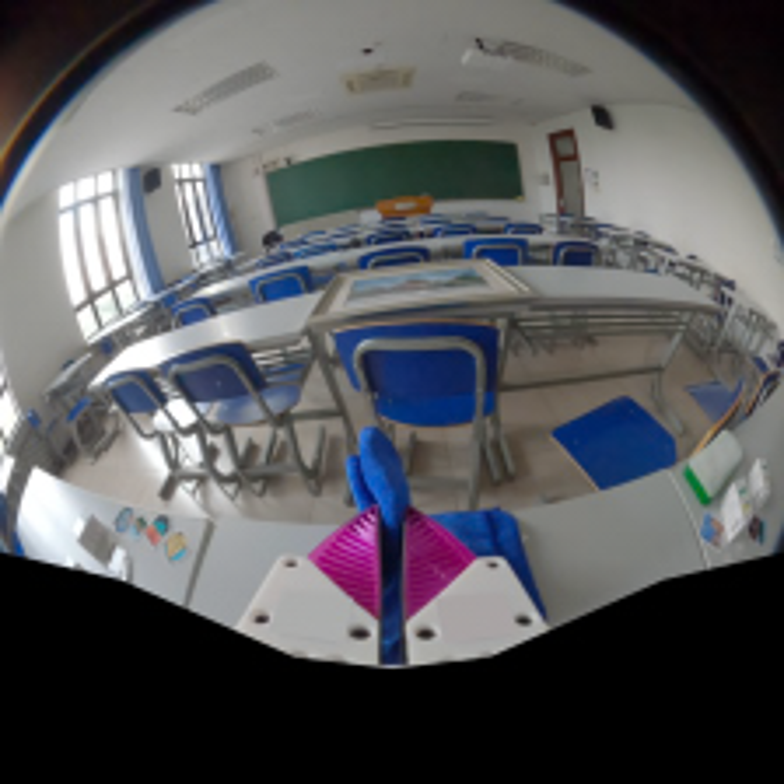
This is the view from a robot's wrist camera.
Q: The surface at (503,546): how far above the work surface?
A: Its height is 16 millimeters.
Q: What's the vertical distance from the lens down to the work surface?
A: The camera is at 294 millimeters.
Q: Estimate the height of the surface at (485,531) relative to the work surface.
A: It's 18 millimeters up.
